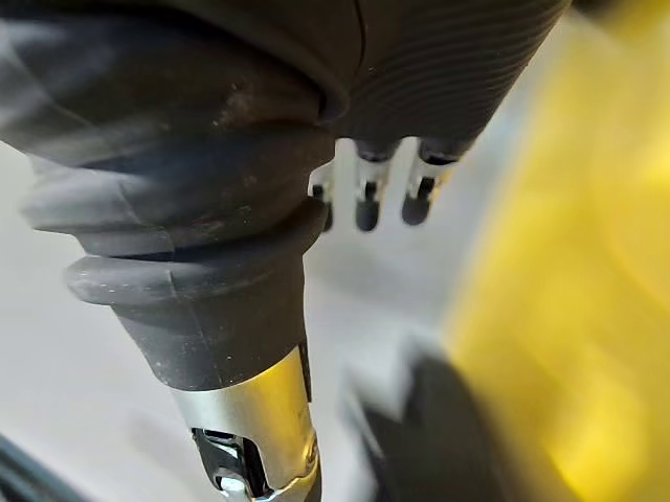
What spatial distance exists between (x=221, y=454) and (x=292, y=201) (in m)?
0.072

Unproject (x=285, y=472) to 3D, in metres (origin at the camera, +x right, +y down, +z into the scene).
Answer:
(-0.013, 0.063, 0.096)

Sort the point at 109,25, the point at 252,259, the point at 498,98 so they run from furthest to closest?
the point at 498,98, the point at 252,259, the point at 109,25

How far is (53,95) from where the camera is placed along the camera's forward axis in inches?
1.76

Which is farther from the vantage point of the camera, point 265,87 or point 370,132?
point 370,132

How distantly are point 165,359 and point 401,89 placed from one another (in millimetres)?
85

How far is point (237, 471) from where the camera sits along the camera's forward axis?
8.9cm

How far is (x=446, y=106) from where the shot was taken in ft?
0.269

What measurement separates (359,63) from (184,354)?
73 millimetres

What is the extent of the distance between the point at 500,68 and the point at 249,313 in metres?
0.081

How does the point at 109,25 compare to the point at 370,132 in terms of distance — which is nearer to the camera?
the point at 109,25

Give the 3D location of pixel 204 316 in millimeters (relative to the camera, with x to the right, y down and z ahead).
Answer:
(-25, 11, 65)

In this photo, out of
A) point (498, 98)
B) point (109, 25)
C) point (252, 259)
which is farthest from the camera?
point (498, 98)

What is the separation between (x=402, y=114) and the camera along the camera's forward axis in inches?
3.38

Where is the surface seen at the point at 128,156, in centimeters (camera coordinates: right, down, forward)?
(-3.3, -1.8, 5.2)

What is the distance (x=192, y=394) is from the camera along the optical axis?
0.253 ft

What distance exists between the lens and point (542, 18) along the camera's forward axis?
2.48 inches

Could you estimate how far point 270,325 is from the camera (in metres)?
0.074

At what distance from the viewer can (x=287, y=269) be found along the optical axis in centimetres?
7.1

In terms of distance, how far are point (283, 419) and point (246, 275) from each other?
0.157 ft

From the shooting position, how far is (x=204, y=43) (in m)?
0.045

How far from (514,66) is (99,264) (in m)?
0.101

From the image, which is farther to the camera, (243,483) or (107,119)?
(243,483)
